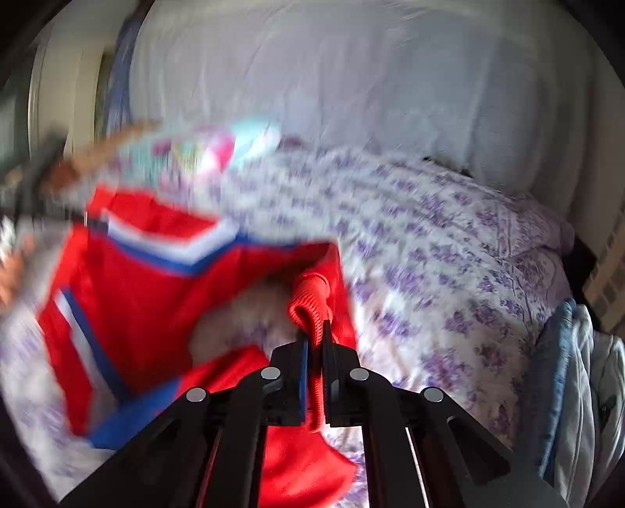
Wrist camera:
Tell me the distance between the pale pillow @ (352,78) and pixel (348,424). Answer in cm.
79.5 centimetres
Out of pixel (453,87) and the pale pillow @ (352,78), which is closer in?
pixel (453,87)
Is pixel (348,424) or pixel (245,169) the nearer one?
pixel (348,424)
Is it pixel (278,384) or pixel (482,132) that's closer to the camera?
pixel (278,384)
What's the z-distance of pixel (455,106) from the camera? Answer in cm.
46.1 centimetres
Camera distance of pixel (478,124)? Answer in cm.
45.8 centimetres
